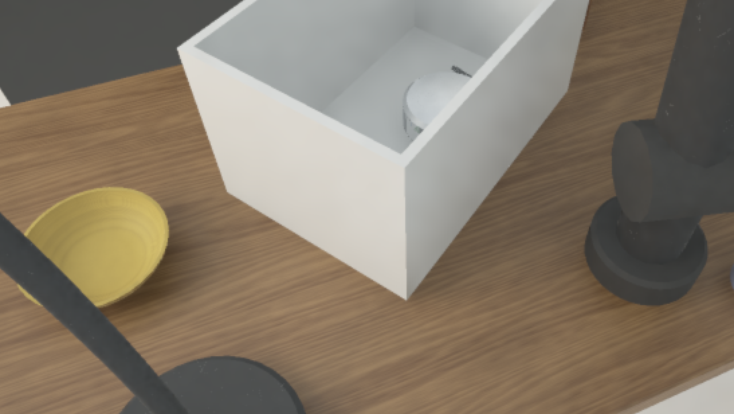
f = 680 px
> How far off is the bowl at pixel (102, 241) from whoever took this picture? I need it in centimetres.
About 61 cm.
> How far off is the point at (562, 89) from whoever took this picture? I need it in centimetres.
About 68 cm.
> How far off is the point at (112, 343) from whoever took this picture? I need it in centimetres.
About 34 cm.
> How far off is the point at (129, 317) from whoever took this picture? I need it in centimetres.
About 57 cm.
> How far off is the point at (680, 147) from whoever took this picture? I need it in centimetres.
About 43 cm.
> How far off is the point at (498, 399) from whoever took this picture? I need it in centimetres.
About 51 cm.
> What depth would a depth sensor at the camera report for the point at (215, 386)? I need it in centimetres.
About 51 cm.
